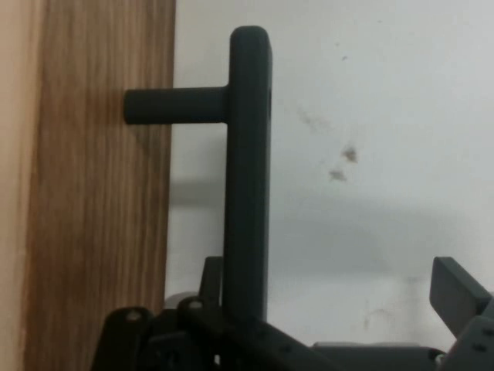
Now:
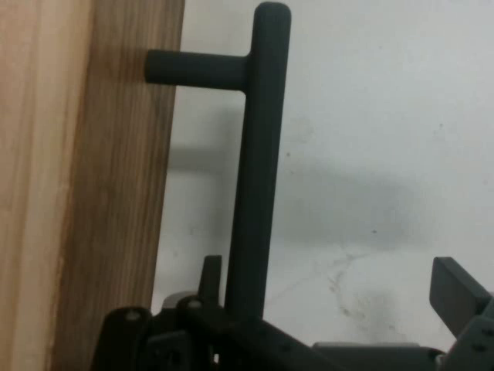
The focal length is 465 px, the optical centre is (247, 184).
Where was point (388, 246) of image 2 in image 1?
out of view
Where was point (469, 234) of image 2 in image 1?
out of view
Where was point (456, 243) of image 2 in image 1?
out of view
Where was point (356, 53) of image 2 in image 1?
out of view
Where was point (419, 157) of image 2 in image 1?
out of view
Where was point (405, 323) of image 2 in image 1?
out of view
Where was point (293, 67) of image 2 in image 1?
out of view
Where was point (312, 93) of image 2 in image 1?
out of view
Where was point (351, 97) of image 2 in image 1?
out of view
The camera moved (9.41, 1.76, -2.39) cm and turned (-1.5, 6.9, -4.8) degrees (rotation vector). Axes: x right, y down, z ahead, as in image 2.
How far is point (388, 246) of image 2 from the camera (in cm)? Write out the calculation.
In image 1: out of view, so can't triangulate
Estimated depth ~ 24.5 cm
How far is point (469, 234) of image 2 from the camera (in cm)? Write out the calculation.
In image 1: out of view, so can't triangulate
Estimated depth ~ 24.3 cm
